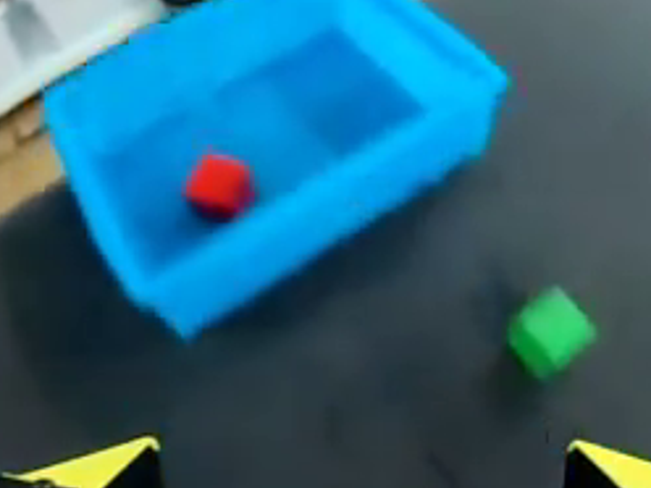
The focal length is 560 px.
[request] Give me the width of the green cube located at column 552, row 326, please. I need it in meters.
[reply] About 0.041 metres
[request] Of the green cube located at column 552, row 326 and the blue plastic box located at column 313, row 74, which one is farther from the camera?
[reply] The blue plastic box
